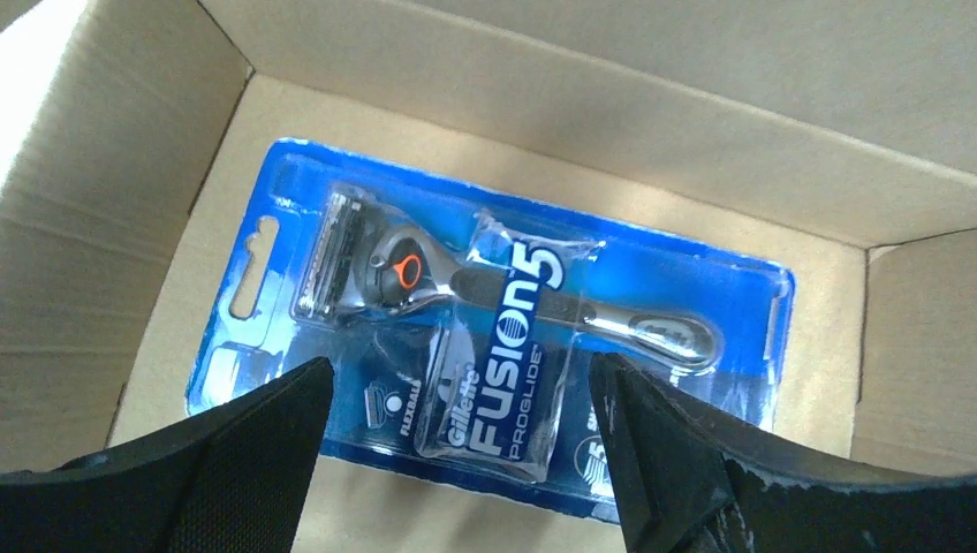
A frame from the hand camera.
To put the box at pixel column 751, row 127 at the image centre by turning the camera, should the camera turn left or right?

right

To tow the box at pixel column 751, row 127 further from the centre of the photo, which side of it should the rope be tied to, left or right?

right

